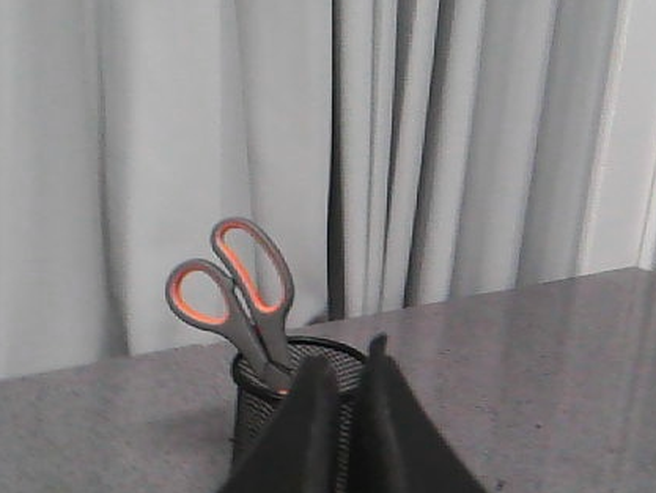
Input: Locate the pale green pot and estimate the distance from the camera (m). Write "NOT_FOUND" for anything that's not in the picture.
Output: NOT_FOUND
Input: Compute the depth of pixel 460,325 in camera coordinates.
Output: 0.828 metres
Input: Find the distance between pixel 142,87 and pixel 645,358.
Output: 0.551 metres
